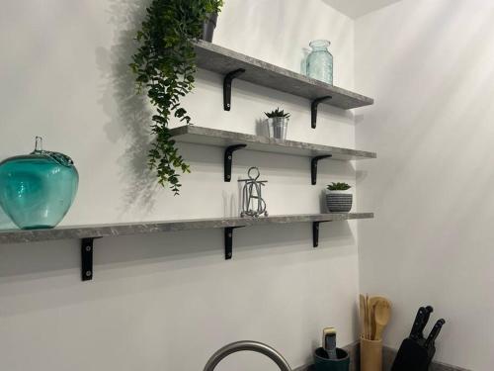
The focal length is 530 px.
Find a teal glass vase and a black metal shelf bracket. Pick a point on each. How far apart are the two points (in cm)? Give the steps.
Teal glass vase: at (320, 61), depth ≈ 214.8 cm
Black metal shelf bracket: at (87, 258), depth ≈ 154.0 cm
Gap across the image ≈ 103.8 cm
Depth gap = 214.8 − 154.0 = 60.8 cm
Distance = √(gap across the image² + depth gap²) = √(103.8² + 60.8²) = 120.3 cm
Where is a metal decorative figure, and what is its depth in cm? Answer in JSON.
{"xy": [253, 195], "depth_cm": 191.8}
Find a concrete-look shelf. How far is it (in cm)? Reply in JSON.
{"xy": [264, 142], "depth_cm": 180.0}
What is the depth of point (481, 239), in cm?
201.5
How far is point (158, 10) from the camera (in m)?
1.59
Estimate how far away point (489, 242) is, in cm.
199.7
